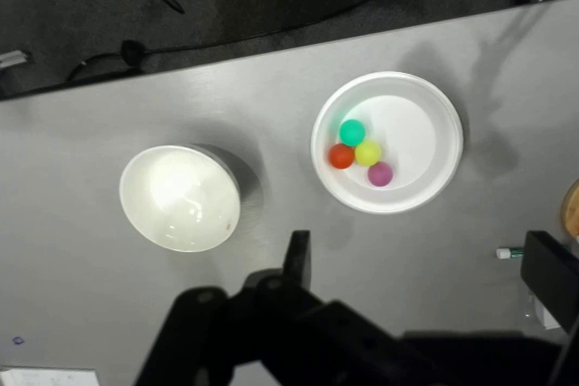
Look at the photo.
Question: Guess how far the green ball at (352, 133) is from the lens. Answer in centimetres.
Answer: ~57cm

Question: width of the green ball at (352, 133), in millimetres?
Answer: ~38mm

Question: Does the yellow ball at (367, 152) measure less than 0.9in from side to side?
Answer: no

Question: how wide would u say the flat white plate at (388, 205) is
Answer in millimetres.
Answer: ~225mm

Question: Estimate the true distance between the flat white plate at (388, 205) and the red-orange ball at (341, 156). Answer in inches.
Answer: ~5in

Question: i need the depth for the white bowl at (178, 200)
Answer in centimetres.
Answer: ~64cm

